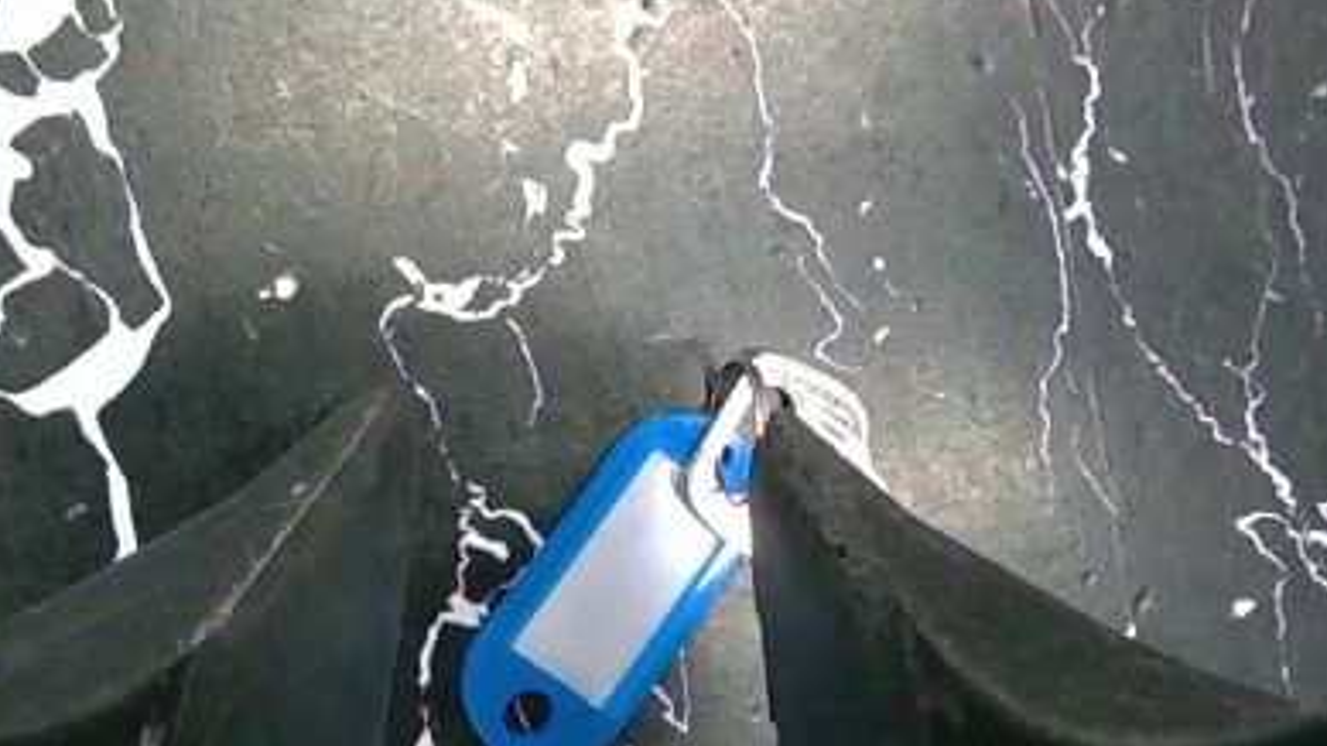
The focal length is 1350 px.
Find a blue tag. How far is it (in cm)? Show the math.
Position in the image: (627, 580)
Edge pixels: (544, 544), (683, 643)
Apparent size = sqrt((683 - 544)**2 + (643 - 544)**2) = 171 px
True size ~ 2.1 cm
Distance = focal length * true size / apparent size = 1350 * 2.1 / 171 = 16.6 cm
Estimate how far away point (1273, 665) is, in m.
0.185
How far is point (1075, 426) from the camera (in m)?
0.179
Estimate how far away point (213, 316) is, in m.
0.158
